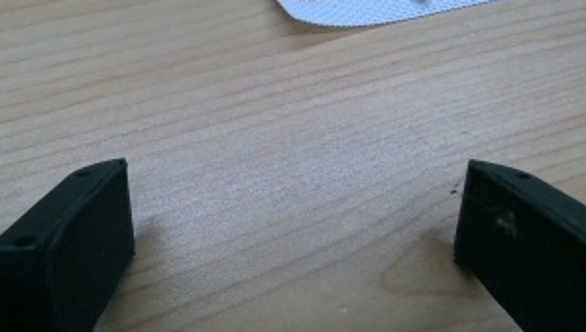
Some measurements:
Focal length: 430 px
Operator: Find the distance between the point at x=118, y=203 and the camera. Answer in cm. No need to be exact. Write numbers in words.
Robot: eight centimetres
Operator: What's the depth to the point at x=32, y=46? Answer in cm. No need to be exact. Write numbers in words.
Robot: thirteen centimetres
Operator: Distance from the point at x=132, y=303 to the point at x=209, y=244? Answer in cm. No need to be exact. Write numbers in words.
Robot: two centimetres
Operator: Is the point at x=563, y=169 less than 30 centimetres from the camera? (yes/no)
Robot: yes
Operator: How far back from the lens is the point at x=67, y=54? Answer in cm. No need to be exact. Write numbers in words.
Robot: thirteen centimetres
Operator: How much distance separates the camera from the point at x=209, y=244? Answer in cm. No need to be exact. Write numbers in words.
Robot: ten centimetres
